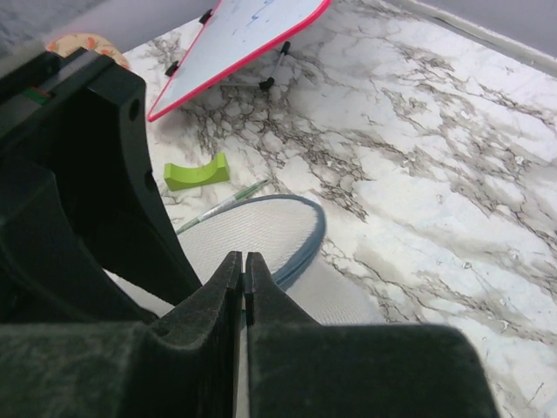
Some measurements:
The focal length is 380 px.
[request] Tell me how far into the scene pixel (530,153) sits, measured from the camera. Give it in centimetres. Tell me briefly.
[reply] About 42.4cm.
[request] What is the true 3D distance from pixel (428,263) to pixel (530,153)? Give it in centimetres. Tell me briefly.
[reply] roughly 18.5cm
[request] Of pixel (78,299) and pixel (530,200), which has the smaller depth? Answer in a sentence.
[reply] Pretty sure it's pixel (78,299).
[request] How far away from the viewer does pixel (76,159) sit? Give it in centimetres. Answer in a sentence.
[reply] I'd estimate 13.2cm.
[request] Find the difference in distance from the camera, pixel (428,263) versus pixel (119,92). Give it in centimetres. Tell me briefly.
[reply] Roughly 24.5cm.
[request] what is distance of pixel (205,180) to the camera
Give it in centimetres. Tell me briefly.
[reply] Depth: 45.5cm.
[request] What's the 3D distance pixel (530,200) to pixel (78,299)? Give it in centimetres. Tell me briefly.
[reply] Straight line: 42.1cm.
